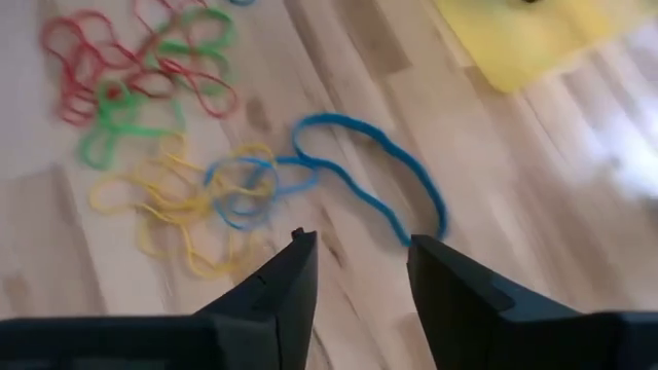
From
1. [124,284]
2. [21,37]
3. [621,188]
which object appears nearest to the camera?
[124,284]

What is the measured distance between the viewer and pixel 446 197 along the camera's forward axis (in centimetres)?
28.5

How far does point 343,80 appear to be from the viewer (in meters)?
0.302

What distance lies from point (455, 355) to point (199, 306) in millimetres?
218

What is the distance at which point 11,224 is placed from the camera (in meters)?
0.243

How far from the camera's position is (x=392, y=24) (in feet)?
1.056

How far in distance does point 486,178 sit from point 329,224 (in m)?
0.146

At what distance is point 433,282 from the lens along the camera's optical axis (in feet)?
0.274

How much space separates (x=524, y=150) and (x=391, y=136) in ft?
0.413

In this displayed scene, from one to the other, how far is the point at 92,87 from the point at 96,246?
131mm

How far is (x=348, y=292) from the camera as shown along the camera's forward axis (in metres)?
0.258

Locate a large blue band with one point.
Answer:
(370,175)

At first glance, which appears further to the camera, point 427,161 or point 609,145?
point 609,145

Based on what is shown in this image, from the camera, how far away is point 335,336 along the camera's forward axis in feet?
0.819

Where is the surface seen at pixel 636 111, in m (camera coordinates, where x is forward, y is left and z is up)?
(0.329, -0.299, 0.075)

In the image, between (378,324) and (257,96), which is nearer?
(378,324)

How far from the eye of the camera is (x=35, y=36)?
0.279 m

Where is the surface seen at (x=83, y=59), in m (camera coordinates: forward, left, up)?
(0.278, 0.212, 0.108)
